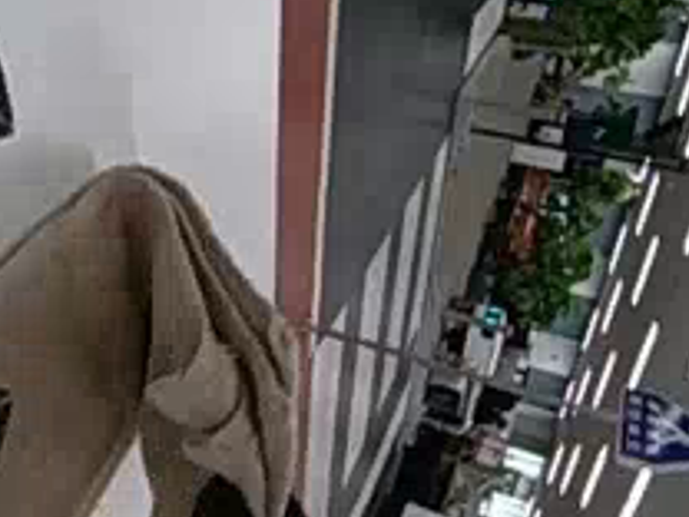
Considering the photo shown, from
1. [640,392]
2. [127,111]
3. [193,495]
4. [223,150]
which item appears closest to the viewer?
[193,495]

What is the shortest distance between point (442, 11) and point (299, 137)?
2.527 metres

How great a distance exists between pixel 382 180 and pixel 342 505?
2.957 m

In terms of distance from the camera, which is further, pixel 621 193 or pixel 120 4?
pixel 621 193

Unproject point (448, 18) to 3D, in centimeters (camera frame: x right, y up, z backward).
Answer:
(76.6, 180.4, -548.9)

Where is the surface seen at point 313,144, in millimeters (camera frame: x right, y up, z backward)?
(-155, 532, -3353)

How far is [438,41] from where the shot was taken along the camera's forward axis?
5349 mm

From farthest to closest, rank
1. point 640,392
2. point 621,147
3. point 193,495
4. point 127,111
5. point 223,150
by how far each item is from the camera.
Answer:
point 621,147 → point 640,392 → point 223,150 → point 127,111 → point 193,495

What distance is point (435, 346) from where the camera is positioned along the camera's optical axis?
8.814m

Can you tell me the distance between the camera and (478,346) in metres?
8.439

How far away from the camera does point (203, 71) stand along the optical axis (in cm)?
43.5

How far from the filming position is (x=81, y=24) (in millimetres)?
322

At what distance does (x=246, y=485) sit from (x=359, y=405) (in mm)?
5443

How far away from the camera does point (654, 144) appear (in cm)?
640.3

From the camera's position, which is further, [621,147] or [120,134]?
[621,147]

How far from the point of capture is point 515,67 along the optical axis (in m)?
9.086

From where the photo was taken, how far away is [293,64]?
2892 millimetres

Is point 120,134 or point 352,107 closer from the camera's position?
point 120,134

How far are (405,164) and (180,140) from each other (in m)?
4.863

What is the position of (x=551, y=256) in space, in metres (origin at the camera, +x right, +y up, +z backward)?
(3.132, 0.024, -11.371)

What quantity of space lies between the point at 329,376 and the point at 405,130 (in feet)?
5.750

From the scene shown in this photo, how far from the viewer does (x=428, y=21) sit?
4894 mm

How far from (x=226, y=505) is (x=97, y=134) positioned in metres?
0.193
